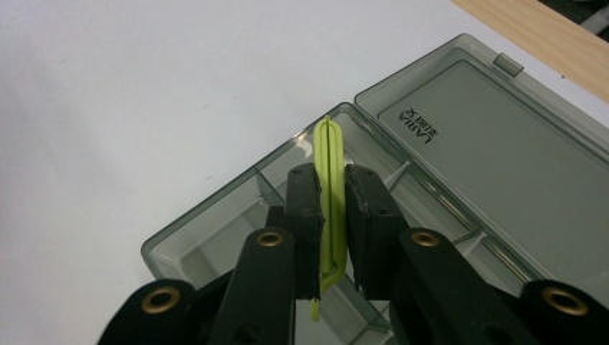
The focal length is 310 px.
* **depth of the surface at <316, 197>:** 8 cm
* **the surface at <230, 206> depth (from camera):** 17 cm
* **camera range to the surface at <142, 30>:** 25 cm
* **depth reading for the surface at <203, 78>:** 23 cm
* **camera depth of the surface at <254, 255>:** 6 cm
